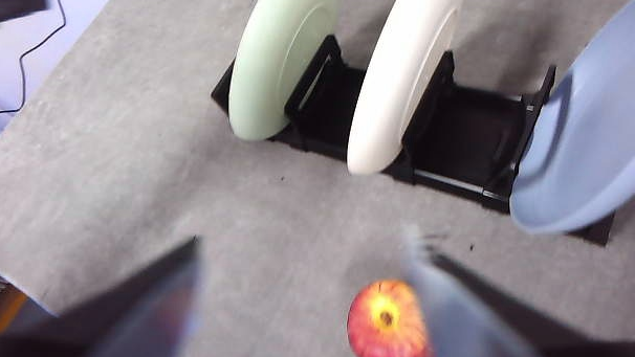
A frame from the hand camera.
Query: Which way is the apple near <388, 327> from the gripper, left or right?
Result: right
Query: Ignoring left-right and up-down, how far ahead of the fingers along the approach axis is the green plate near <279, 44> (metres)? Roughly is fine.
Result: 0.31 m
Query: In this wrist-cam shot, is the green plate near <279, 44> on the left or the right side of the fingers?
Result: left
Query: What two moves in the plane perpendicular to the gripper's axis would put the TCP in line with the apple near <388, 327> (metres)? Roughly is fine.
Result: right 0.06 m; down 0.18 m
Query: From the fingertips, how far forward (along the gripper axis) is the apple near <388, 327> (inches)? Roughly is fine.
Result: 7 in
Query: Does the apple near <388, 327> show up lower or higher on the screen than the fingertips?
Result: lower
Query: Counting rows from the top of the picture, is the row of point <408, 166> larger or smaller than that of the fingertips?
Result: smaller
